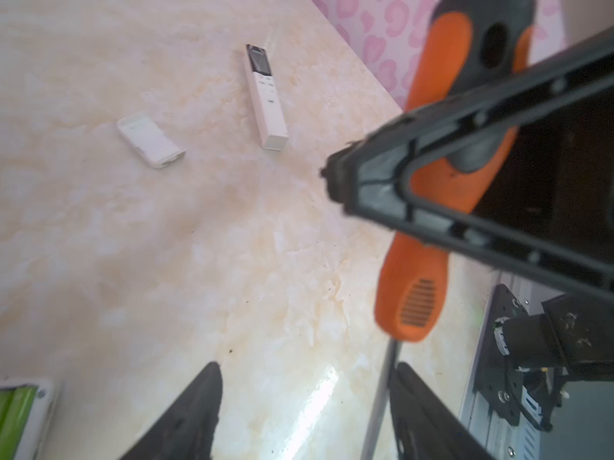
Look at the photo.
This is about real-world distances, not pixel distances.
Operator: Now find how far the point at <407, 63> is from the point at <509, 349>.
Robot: roughly 55.5 cm
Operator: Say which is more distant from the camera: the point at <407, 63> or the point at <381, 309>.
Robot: That's the point at <407, 63>.
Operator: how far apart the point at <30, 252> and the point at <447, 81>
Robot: That's roughly 26.8 cm.
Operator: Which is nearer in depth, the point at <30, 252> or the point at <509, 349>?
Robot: That's the point at <30, 252>.
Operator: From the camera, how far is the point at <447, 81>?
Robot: About 6.7 cm from the camera.
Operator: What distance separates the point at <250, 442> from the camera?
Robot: 20.0 cm.
